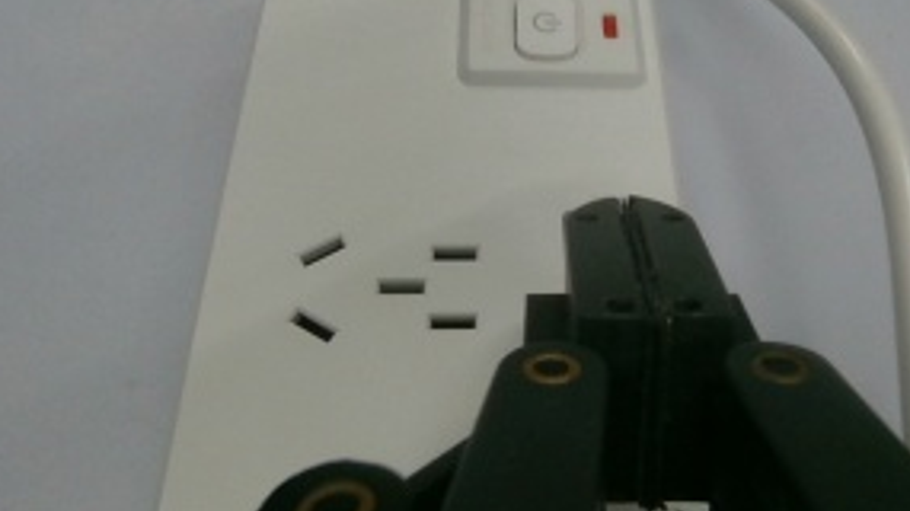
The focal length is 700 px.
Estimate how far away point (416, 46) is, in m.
0.145
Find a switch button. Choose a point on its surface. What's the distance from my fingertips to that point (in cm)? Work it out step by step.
Where the fingertips would meet: at (612, 263), depth ≈ 11.4 cm
Switch button: at (544, 7), depth ≈ 14.9 cm
Forward = object depth - fingertip depth = 14.9 - 11.4 = 3.5 cm
Right of the fingertips ≈ -1.1 cm
Down from the fingertips ≈ -5.3 cm
Distance = √(forward² + right² + down²) = √(3.5² + (-1.1)² + (-5.3)²) = 6.4 cm
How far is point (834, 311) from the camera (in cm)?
15.2
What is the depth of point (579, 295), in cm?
8.3
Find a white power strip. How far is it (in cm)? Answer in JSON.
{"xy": [455, 110], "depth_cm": 13.8}
